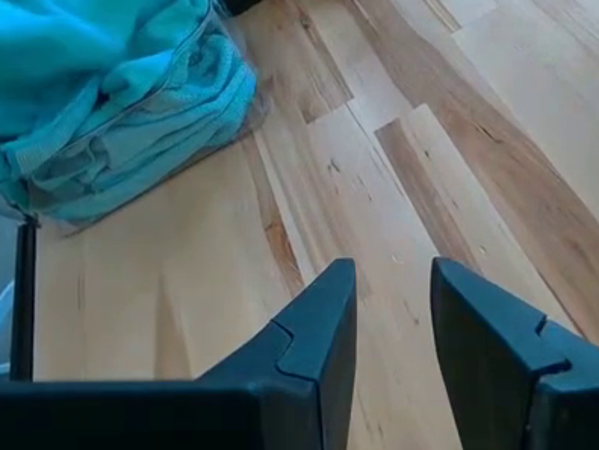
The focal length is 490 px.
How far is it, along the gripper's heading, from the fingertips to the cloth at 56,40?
Roughly 237 millimeters.
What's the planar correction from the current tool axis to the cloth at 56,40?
205 millimeters left, 39 millimeters up.
